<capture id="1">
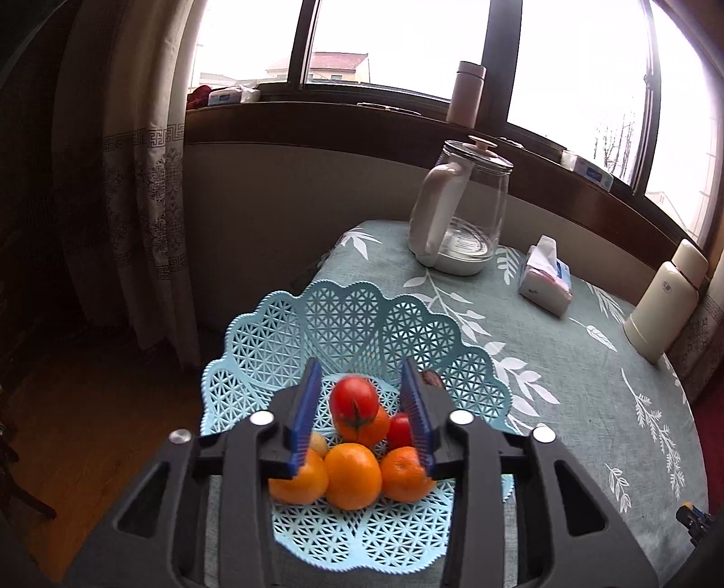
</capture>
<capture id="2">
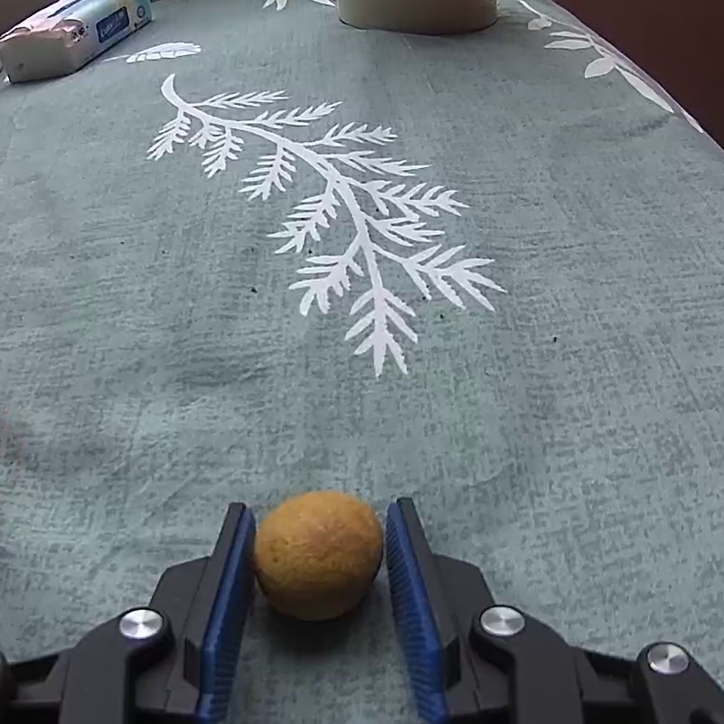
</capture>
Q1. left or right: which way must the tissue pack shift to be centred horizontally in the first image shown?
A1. Left

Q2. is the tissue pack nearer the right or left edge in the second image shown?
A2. Left

